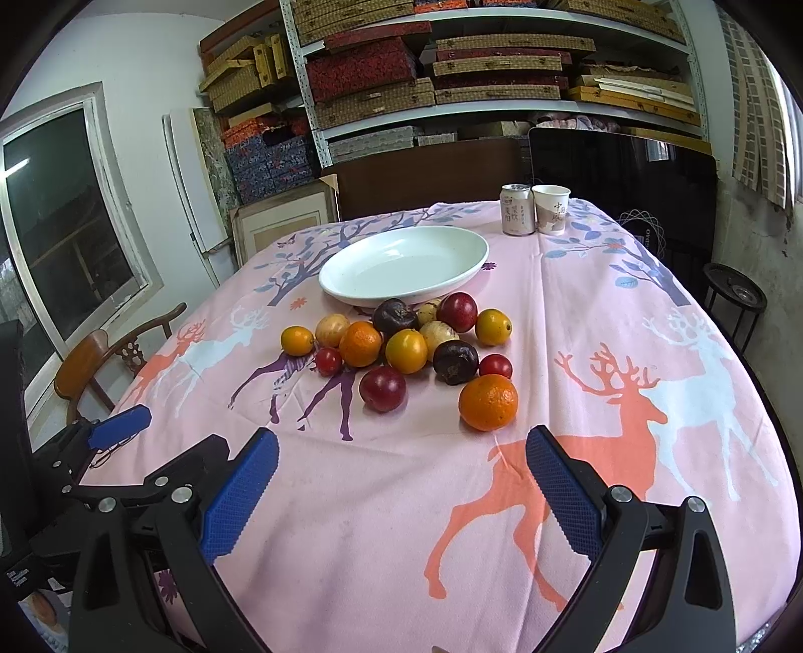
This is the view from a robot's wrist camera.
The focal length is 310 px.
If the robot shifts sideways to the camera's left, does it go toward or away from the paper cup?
away from
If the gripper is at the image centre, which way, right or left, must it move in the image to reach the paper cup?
right
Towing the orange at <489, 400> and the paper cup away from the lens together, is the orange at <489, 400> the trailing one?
yes
